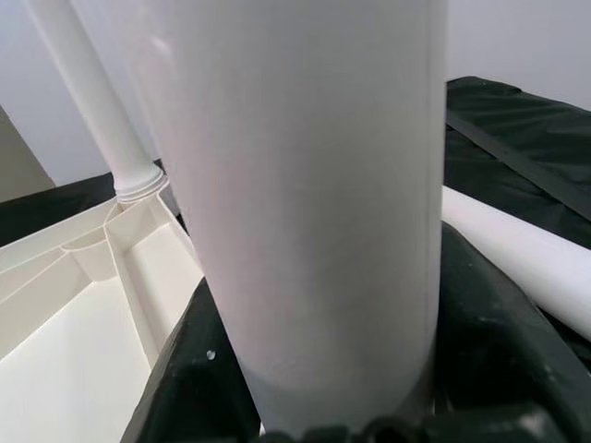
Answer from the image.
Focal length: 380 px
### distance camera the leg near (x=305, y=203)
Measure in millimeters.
54 mm

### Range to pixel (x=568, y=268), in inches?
7.8 in

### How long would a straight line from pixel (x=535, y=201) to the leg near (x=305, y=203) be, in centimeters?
35.2 cm

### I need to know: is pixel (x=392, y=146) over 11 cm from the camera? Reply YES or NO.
NO

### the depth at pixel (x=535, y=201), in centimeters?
33.4 cm

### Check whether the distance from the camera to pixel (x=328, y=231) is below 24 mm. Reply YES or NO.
NO

